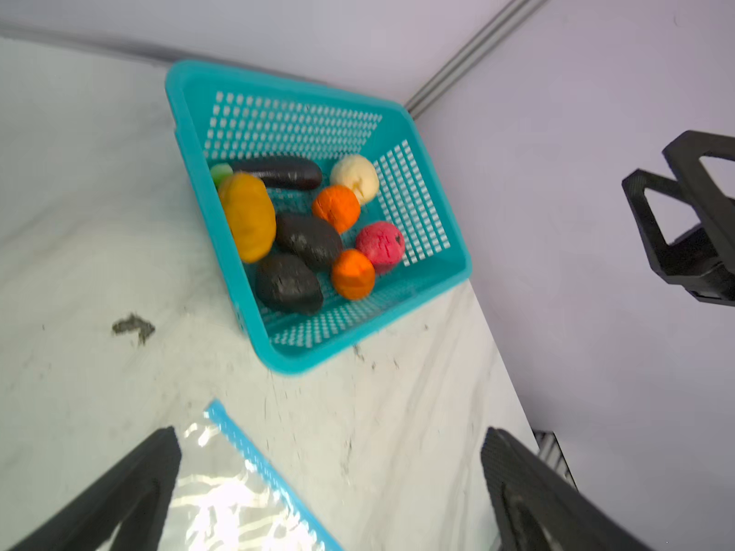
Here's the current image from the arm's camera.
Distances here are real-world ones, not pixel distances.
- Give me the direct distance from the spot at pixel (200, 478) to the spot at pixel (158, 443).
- around 23.2 centimeters
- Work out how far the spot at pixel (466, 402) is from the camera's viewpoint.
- around 54.1 centimeters
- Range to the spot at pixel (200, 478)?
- around 25.6 centimeters
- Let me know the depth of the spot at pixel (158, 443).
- around 8.0 centimeters
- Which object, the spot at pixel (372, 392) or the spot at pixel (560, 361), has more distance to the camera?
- the spot at pixel (560, 361)
